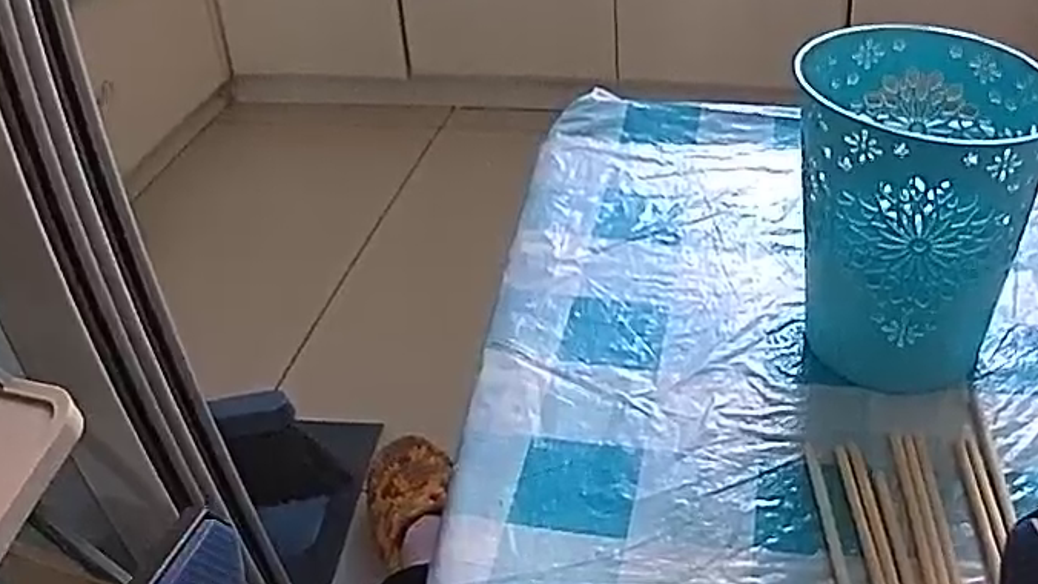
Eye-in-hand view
If the robot was trying to centre the teal basket at (x=932, y=172), did its aim overshoot to the right?
No.
Would someone who claims the teal basket at (x=932, y=172) lies left of the image centre be mistaken?
Yes.
